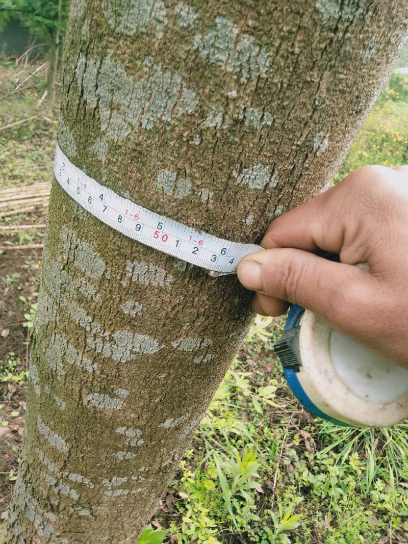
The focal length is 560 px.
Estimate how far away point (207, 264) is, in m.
0.31
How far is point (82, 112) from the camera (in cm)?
29.3
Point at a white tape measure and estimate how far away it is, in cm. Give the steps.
Pixel: (148, 222)
Opposite edges: (54, 171), (235, 266)
Size in pixels = sqrt((235 - 54)^2 + (266 - 171)^2) = 204 px
Actual size: about 11.2 cm
Distance = focal length * actual size / size in pixels = 560 * 11.2 / 204 = 30.7 cm
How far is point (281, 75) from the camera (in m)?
0.26
